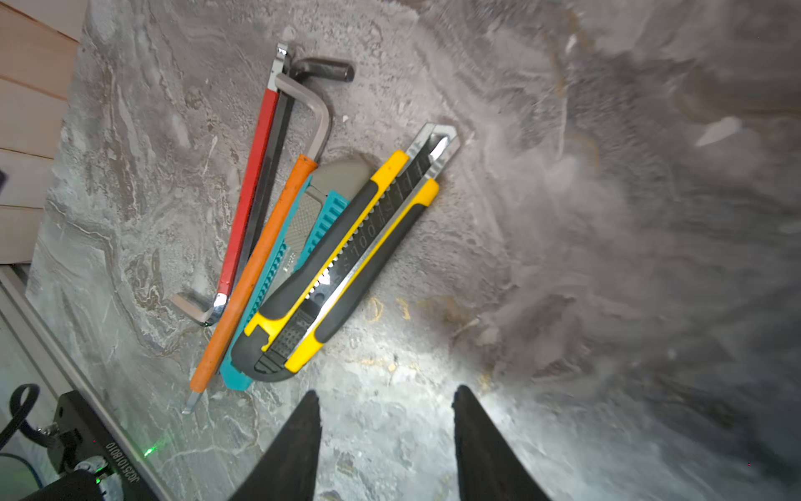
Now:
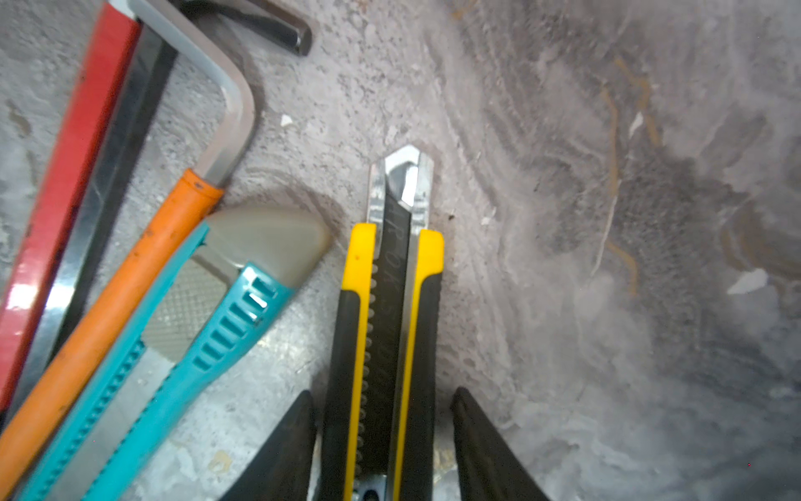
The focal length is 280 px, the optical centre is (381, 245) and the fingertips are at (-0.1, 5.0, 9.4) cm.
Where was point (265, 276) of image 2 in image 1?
[339, 196]
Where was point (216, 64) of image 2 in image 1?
[311, 98]
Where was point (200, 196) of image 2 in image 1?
[307, 165]
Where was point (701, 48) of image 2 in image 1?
out of view
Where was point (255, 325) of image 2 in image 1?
[336, 225]
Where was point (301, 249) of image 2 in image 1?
[355, 179]
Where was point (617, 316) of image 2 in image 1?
[586, 186]
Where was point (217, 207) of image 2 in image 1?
[315, 169]
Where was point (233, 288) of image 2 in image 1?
[324, 206]
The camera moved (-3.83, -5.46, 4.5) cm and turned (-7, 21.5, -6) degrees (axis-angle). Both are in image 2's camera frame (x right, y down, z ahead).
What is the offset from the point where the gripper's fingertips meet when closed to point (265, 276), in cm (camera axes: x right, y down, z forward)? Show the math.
Match in image 1: (339, 196)
Lens distortion: small
With the camera's turn undone = (339, 196) rotated by (7, -21.5, 6) degrees = (224, 139)
Shift in y = 139 - 276 = -137 px
Pixels from centre = 139 - 245 = -106 px
Depth = (focal length * move down - pixels from centre * move ahead) / shift = (280 * (-5.46) - (-106) * 4.5) / (-137) = (-1528.8 - (-477)) / (-137) = -1051.8 / (-137) = 7.7 cm
Right of the camera = (x - centre x) * depth / focal length = (265 - 381) * 7.7 / 280 = -3.2 cm
Down from the camera = (y - centre y) * depth / focal length = (276 - 245) * 7.7 / 280 = 0.9 cm
From the fingertips = (right, down, depth) - fingertips = (-3.2, 0.9, 7.7) - (-0.1, 5.0, 9.4) = (-3.1, -4.1, -1.7) cm
Between the fingers? no
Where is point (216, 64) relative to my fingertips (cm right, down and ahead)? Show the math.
Match in image 1: (311, 98)
Lens distortion: small, but non-square pixels can throw off triangulation
Estimated depth ≈ 8.0 cm
Right of the camera ≈ -4.7 cm
Down from the camera ≈ -4.8 cm
From the fingertips = (right, down, depth) - fingertips = (-4.7, -4.8, 8.0) - (-0.1, 5.0, 9.4) = (-4.6, -9.8, -1.4) cm
Between the fingers? no
